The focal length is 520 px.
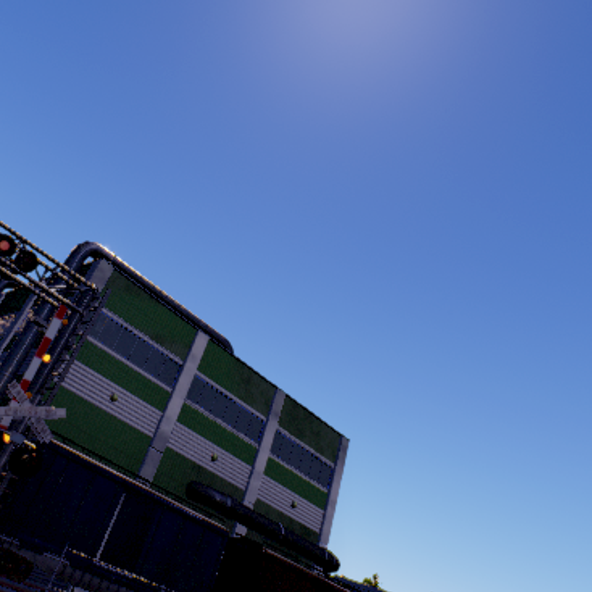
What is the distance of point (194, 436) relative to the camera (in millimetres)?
32091

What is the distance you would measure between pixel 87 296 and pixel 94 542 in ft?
37.0

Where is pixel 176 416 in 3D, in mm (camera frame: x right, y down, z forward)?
(-7280, 7177, 31014)

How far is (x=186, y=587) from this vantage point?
24.6 metres

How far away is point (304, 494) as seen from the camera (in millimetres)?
38768

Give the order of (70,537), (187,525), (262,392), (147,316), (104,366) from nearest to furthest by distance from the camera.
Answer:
(70,537) → (187,525) → (104,366) → (147,316) → (262,392)

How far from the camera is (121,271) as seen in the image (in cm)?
2909

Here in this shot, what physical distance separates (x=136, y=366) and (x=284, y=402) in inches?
498

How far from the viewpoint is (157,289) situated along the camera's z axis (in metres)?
32.0

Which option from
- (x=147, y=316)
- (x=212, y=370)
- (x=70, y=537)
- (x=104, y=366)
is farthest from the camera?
(x=212, y=370)

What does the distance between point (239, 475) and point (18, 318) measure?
57.4ft

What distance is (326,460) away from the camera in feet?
135

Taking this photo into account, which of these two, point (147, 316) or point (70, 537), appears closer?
point (70, 537)

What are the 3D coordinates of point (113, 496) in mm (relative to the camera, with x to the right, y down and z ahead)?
(-7909, 8513, 22328)

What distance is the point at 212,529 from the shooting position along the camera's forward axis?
85.4 feet

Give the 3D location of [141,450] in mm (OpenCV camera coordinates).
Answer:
(-8841, 8659, 29200)

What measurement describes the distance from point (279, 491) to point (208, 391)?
8.97 meters

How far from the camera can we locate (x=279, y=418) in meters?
37.9

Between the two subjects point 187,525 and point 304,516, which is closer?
point 187,525

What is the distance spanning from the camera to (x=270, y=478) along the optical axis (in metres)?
36.5

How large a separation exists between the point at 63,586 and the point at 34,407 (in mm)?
16516

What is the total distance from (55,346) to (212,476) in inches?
772

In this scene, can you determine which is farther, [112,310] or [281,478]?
[281,478]
